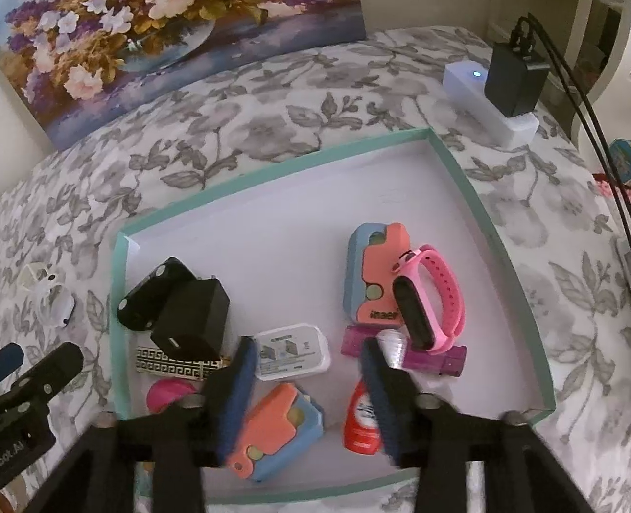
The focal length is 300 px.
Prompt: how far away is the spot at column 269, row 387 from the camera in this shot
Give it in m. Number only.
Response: 0.187

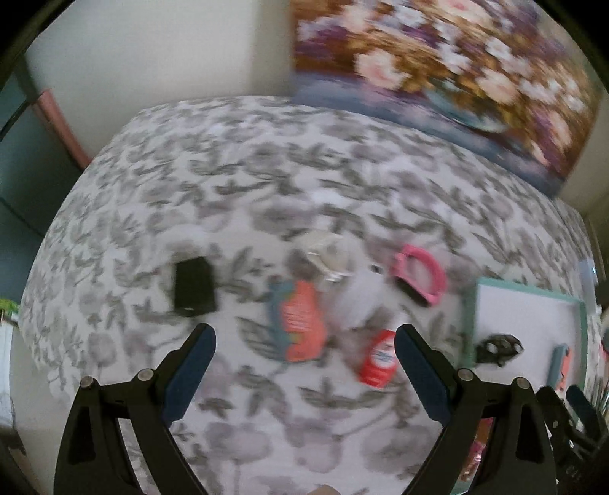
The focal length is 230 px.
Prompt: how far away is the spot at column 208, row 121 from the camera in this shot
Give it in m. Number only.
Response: 0.366

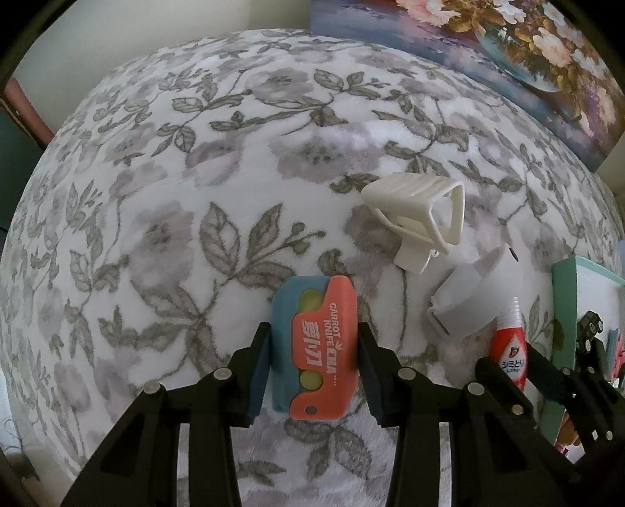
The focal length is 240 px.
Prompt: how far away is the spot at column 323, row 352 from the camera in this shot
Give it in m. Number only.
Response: 0.102

